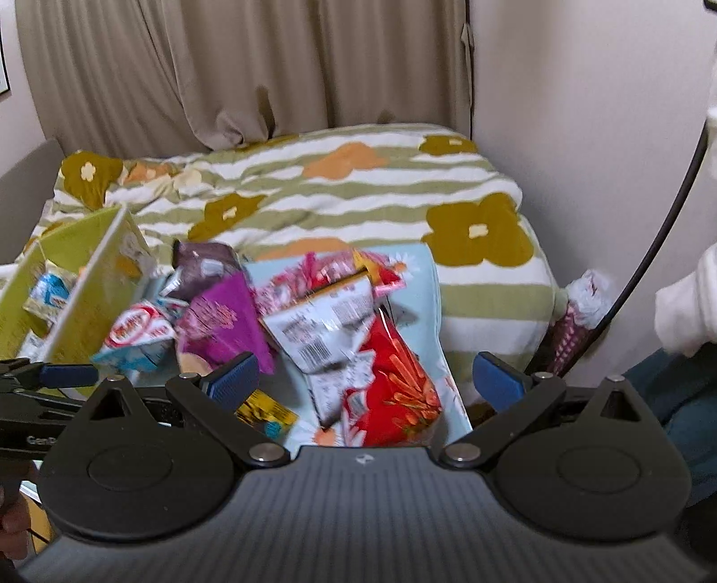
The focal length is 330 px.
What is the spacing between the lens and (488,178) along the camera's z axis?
0.875 meters

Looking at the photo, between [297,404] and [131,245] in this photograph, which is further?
[131,245]

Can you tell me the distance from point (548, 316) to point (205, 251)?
24.90 inches

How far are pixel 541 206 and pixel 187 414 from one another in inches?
42.33

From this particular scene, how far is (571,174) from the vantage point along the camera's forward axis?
733 mm

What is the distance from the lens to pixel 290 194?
35.62 inches

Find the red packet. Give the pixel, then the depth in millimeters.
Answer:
(395, 381), 218 millimeters

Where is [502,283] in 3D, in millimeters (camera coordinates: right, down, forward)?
(274, 10, 618)

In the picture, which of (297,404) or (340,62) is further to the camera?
(340,62)

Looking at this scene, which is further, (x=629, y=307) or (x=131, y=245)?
(x=629, y=307)

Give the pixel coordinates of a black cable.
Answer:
(663, 233)

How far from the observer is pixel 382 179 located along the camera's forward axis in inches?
36.80

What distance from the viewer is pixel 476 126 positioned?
1288 millimetres

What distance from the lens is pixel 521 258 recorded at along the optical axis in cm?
64.9

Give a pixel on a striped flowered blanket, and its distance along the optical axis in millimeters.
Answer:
(358, 189), 914 millimeters

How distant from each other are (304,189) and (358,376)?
77.3 centimetres

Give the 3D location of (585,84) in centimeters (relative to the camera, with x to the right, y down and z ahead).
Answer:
(53.4, -46.5, 56.5)

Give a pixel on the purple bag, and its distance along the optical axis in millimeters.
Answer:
[223, 323], 279 millimeters

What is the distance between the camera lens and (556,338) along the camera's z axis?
759mm

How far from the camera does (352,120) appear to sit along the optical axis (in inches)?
54.11

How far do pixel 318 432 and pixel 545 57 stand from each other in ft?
3.340
